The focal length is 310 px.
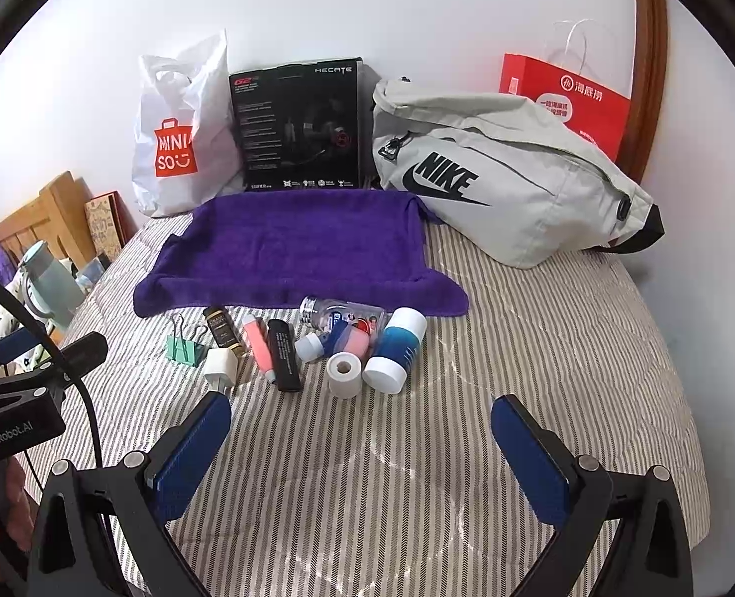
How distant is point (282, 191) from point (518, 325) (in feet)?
1.259

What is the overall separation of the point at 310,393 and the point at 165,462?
20.2cm

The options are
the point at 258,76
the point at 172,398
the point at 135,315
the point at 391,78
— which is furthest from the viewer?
the point at 391,78

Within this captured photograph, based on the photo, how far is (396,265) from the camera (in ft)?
1.212

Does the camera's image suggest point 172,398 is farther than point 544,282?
No

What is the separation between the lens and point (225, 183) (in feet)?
1.596

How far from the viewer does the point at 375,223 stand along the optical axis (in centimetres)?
43.0

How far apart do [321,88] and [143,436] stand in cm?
50.4

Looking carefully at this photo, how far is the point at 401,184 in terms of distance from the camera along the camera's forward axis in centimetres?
44.2

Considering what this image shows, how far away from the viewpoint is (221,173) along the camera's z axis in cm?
46.6

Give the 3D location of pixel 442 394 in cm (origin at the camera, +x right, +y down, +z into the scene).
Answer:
(6.7, 8.5, 25.8)

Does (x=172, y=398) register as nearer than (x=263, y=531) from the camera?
No

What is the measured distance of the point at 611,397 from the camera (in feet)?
0.791

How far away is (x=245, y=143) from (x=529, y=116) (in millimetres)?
444

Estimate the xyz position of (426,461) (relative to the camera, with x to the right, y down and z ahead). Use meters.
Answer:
(0.047, 0.128, 0.213)

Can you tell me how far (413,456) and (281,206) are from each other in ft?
1.298

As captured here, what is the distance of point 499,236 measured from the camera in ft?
1.172

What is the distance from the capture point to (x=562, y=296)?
0.342 meters

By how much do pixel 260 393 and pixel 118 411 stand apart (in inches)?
6.74

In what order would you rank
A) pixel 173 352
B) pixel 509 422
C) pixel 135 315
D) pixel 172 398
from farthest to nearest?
1. pixel 135 315
2. pixel 173 352
3. pixel 172 398
4. pixel 509 422

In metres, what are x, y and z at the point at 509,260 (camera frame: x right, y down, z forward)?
(0.187, -0.051, 0.371)

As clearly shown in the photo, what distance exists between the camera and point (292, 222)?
441 millimetres

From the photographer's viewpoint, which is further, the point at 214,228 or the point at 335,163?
the point at 335,163
